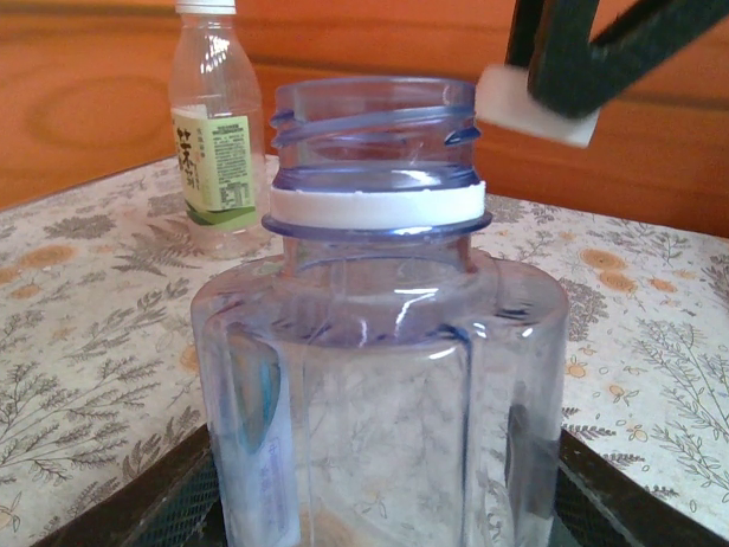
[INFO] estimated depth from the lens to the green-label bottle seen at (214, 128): 33.7 centimetres
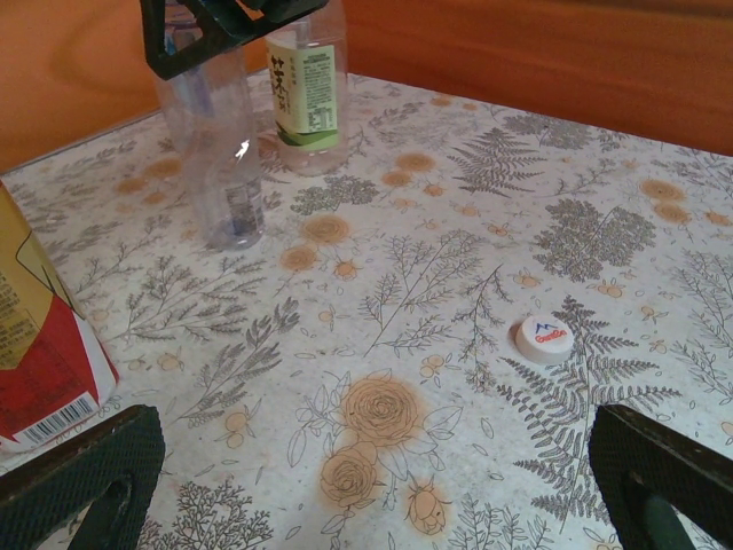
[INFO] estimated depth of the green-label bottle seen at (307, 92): 37.8 centimetres
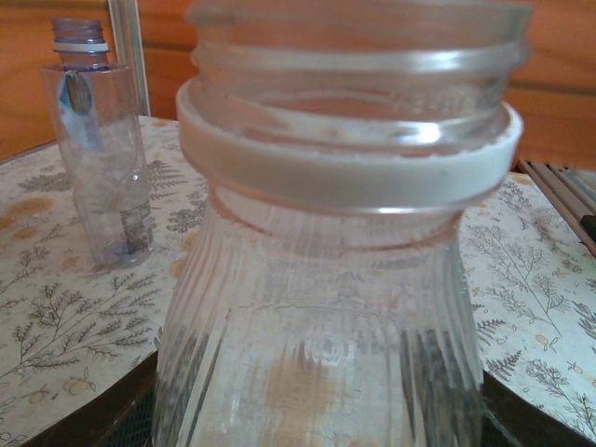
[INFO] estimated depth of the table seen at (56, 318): 25.1 centimetres
